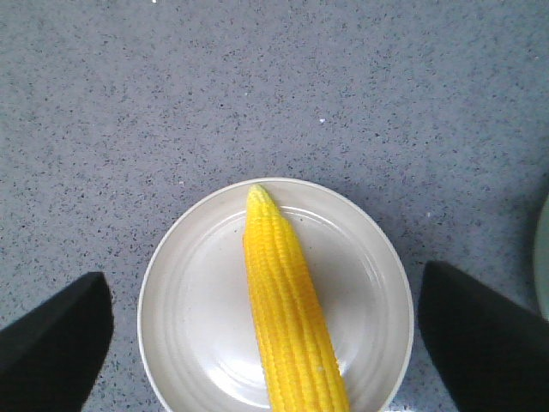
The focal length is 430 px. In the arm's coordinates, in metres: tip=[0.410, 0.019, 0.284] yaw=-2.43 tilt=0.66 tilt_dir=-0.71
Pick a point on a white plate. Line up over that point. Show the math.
White plate: at (195, 326)
Going straight down, the gripper lands at: (288, 302)
Gap right in the picture ≈ -0.072 m
Gap up in the picture ≈ -0.017 m
Picture right, in the arm's axes = (cos(yaw), sin(yaw)) = (cos(-2.43), sin(-2.43)) = (-0.757, -0.653)
Picture up, in the arm's axes = (-sin(yaw), cos(yaw)) = (0.653, -0.757)
Move = gap right · picture right + gap up · picture up = -0.072 · (-0.757, -0.653) + (-0.017) · (0.653, -0.757) = (0.043, 0.060) m
Goal = tip + move = (0.410, 0.019) + (0.043, 0.060) = (0.453, 0.079) m
Length of the move = √(0.043² + 0.060²) = 0.074 m
Lined up before moving (within 0.02 m)? 0.074 ≥ 0.02, so no
